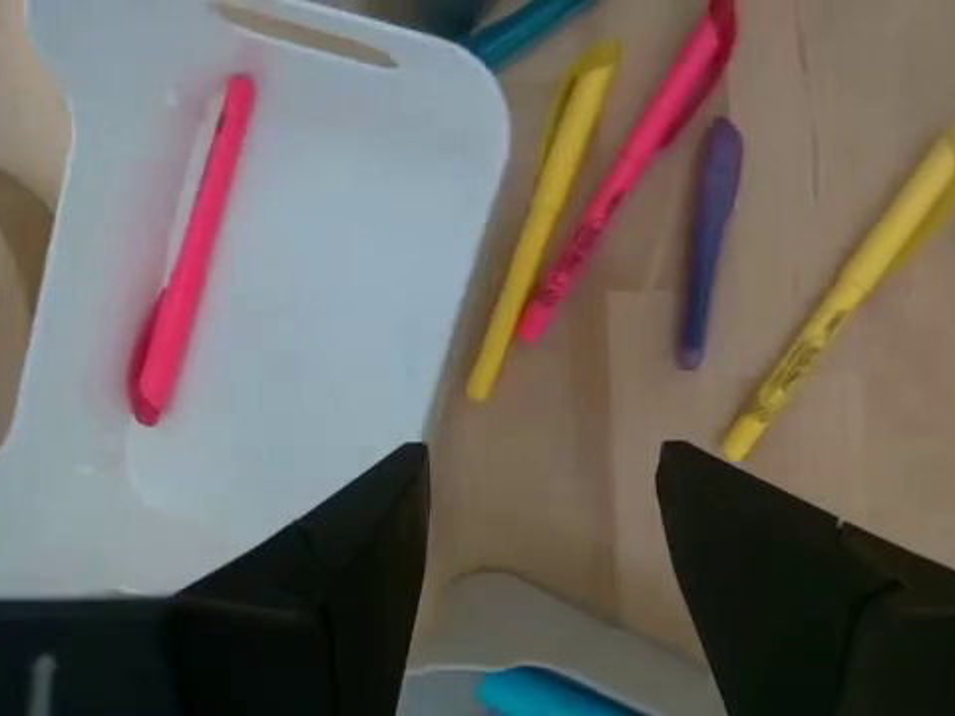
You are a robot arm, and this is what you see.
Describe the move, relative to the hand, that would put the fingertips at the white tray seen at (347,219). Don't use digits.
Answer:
Left: sixty-six millimetres / up: twenty-three millimetres / forward: one hundred fifty-six millimetres.
